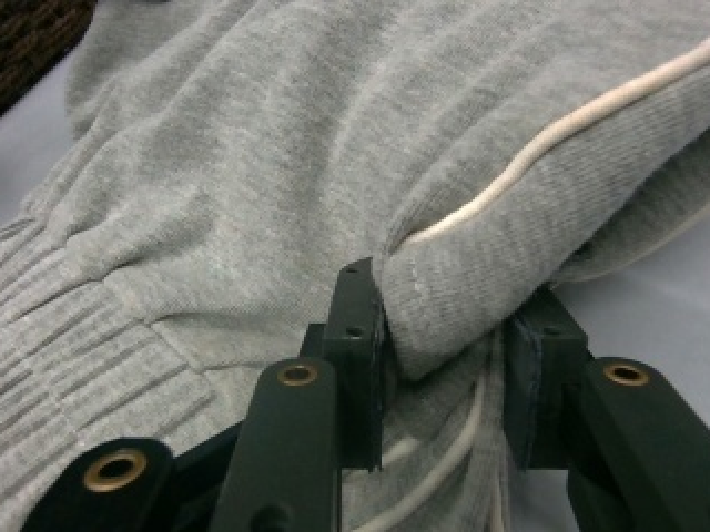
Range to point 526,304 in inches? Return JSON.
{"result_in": 3.3}

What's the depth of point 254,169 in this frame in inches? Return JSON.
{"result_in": 5.5}

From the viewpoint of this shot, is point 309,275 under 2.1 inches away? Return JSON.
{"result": false}

